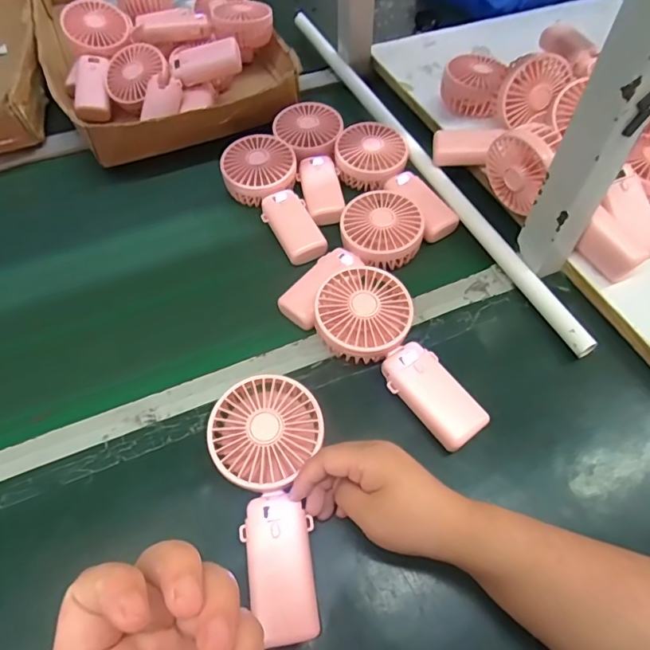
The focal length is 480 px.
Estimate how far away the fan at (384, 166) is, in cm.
57.8
